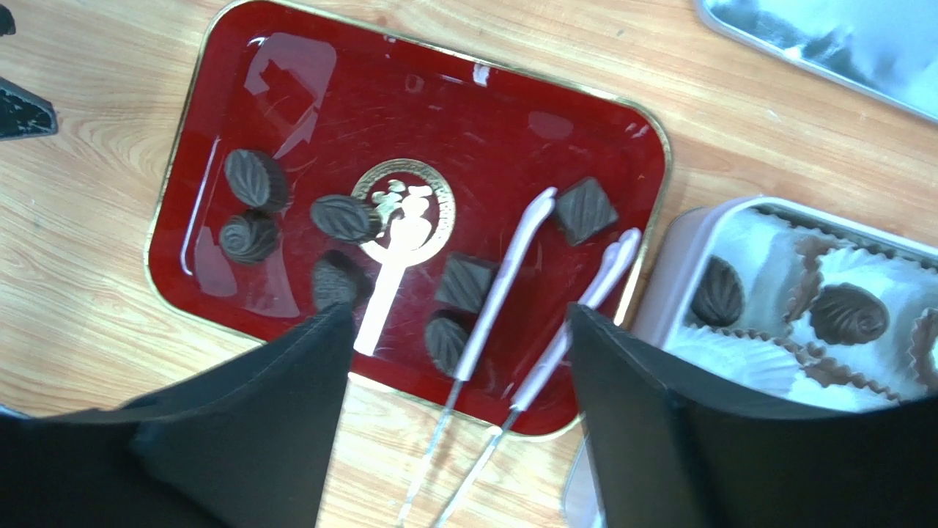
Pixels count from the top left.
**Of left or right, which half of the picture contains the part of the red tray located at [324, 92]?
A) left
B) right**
A

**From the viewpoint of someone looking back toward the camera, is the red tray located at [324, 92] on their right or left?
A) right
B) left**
A

